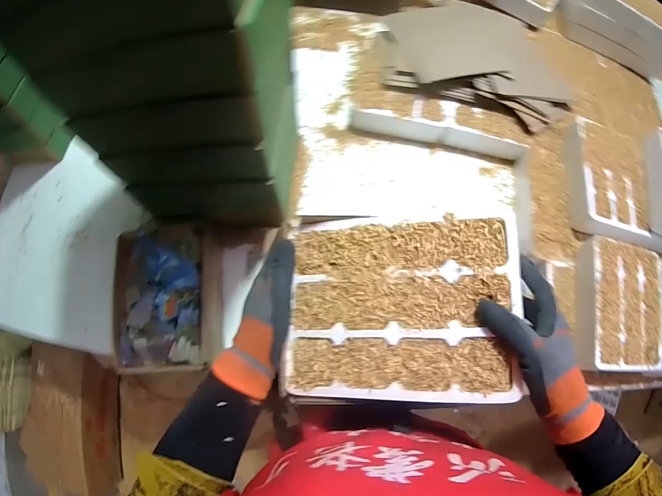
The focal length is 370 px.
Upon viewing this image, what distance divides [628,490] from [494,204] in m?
0.60

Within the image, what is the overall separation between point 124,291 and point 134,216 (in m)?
0.16

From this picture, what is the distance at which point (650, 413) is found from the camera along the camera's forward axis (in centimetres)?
134.8

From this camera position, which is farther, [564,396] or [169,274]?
[169,274]

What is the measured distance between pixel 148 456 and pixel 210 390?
0.10 meters

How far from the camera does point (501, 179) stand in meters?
0.72

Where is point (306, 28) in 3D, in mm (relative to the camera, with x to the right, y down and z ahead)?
(-98, -562, 825)

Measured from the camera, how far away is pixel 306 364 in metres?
0.36

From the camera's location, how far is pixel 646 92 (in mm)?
808

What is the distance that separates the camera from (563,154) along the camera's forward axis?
26.14 inches

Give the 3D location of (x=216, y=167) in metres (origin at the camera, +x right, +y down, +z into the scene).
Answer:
(-0.163, -0.112, 0.486)

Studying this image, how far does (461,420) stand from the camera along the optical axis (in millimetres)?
1298

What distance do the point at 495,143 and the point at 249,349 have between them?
627 mm

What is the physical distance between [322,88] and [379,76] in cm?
14.5

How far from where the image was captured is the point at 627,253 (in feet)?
1.71

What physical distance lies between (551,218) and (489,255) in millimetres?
400

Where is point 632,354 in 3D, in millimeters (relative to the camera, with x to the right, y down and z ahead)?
(529, 180, 469)

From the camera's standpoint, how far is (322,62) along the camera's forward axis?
0.81 metres

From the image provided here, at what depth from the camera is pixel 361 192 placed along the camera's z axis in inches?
27.75
